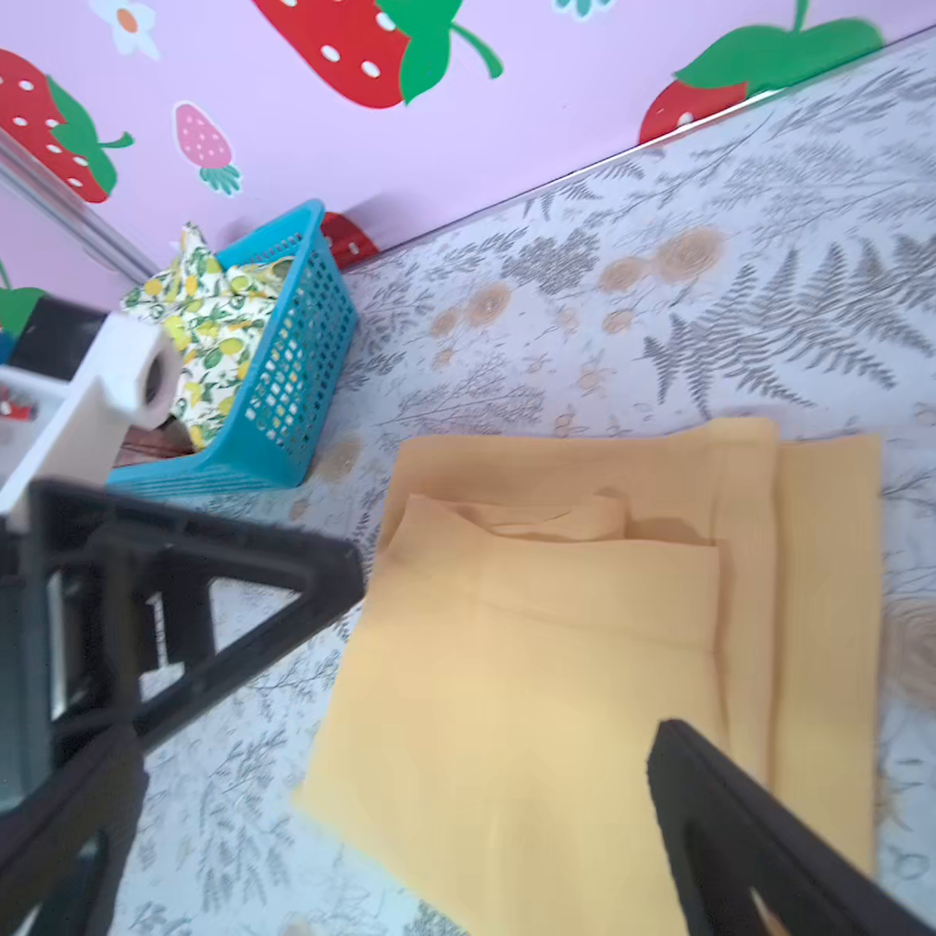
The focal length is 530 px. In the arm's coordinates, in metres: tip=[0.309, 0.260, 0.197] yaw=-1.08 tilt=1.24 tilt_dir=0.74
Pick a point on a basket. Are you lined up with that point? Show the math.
Basket: pixel (258, 453)
Spot straight below the gripper: (663, 844)
Offset right in the picture ≈ -0.210 m
Offset up in the picture ≈ 0.246 m
Picture right, in the arm's axes = (cos(yaw), sin(yaw)) = (cos(-1.08), sin(-1.08)) = (0.471, -0.882)
Picture up, in the arm's axes = (-sin(yaw), cos(yaw)) = (0.882, 0.471)
Move = offset right * picture right + offset up * picture up = -0.210 * (0.471, -0.882) + 0.246 * (0.882, 0.471) = (0.118, 0.301) m
Target = tip + move = (0.309, 0.260) + (0.118, 0.301) = (0.427, 0.561) m
Distance to move = sqrt(0.118^2 + 0.301^2) = 0.323 m
Lined up (within 0.02 m)? 0.323 >= 0.02, so no
